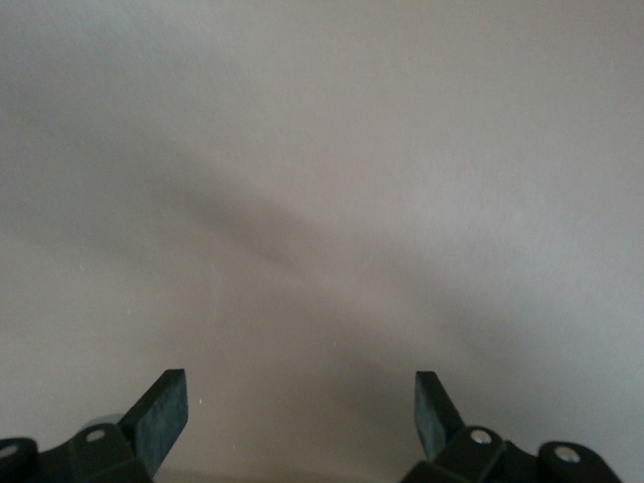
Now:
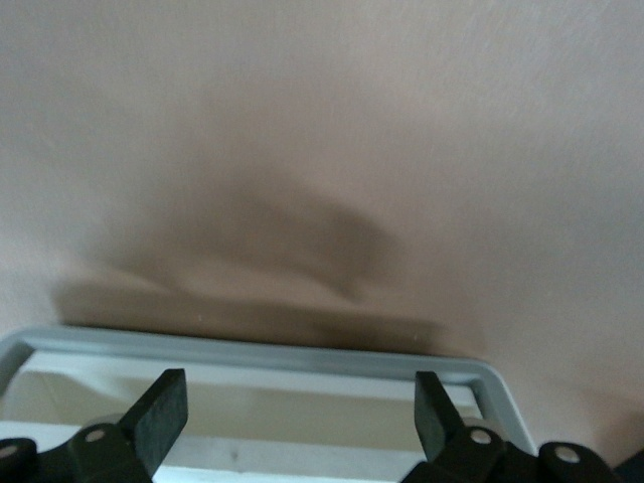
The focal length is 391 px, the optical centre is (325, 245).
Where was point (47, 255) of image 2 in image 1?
out of view
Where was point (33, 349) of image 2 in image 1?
out of view
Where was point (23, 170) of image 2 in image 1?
out of view
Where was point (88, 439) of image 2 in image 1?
on the gripper
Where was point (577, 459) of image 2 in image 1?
on the gripper
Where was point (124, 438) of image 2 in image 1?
on the gripper
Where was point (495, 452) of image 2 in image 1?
on the gripper
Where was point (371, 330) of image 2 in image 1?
out of view
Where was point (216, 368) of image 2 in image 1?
out of view
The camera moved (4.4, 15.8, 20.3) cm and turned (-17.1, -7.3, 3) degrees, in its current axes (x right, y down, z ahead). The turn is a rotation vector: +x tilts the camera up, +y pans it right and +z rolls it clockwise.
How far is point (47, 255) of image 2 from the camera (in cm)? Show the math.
In image 1: out of view, so can't triangulate
Estimated depth ≈ 20.5 cm
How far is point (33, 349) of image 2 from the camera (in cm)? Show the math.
In image 1: out of view, so can't triangulate
Estimated depth ≈ 21.5 cm
